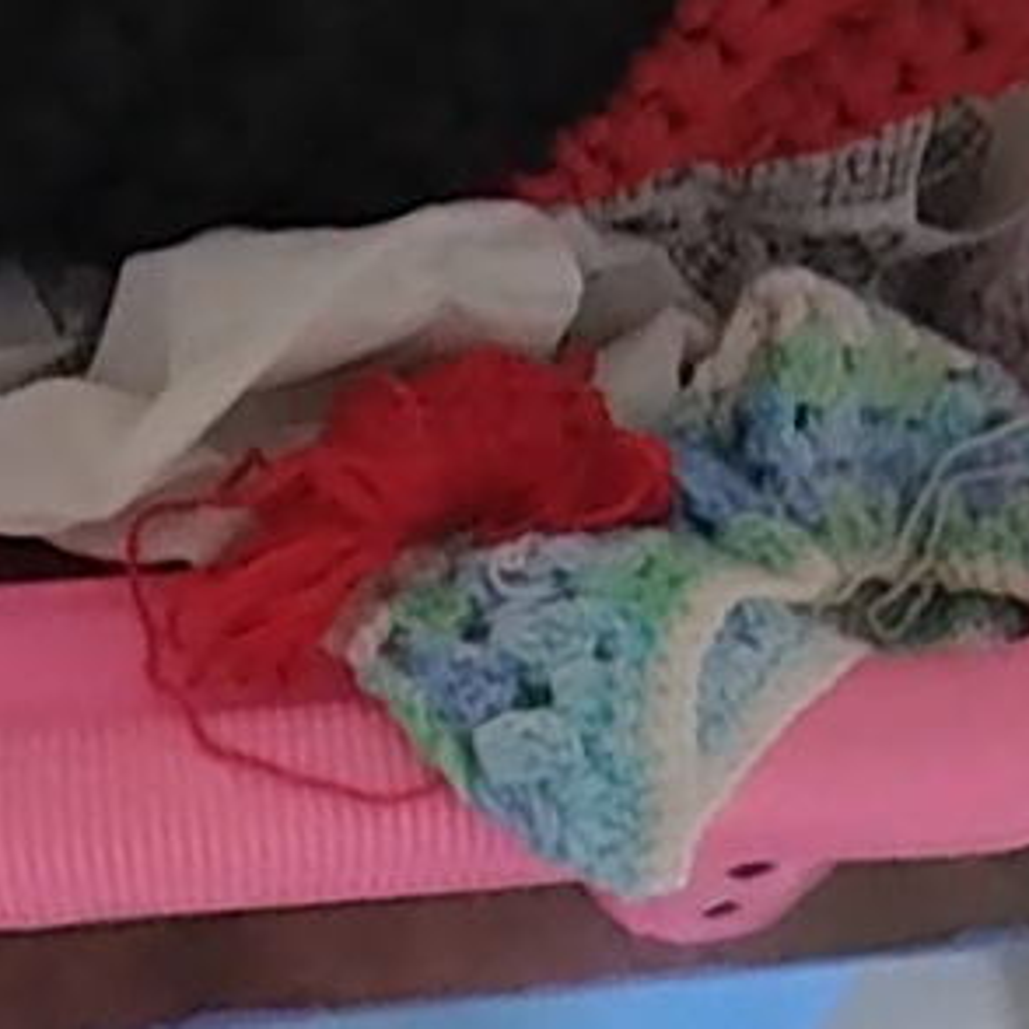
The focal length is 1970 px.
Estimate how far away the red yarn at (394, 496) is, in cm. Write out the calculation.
Edges: (170, 648), (658, 440)
Physical size ≈ 8.9 cm
Size in the image = √((658 − 170)² + (648 − 440)²) = 530 px
Depth = focal length × physical size ÷ size in the image = 1970 × 8.9 ÷ 530 = 33.1 cm
